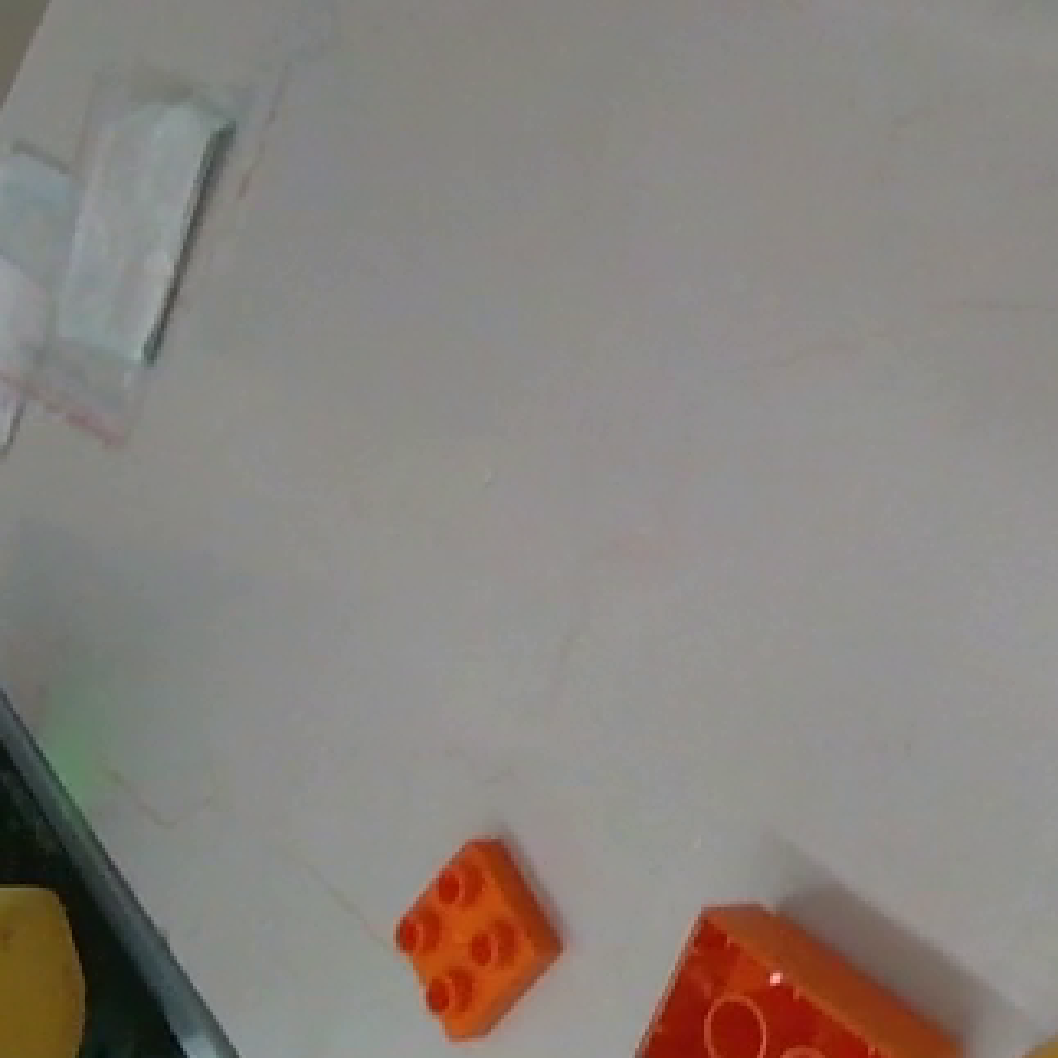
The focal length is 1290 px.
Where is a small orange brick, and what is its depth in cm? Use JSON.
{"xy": [476, 935], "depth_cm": 27.7}
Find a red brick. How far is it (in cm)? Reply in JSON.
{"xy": [800, 1049], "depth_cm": 21.9}
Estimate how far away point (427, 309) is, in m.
0.351
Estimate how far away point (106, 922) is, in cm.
37.6
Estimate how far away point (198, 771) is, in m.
0.367
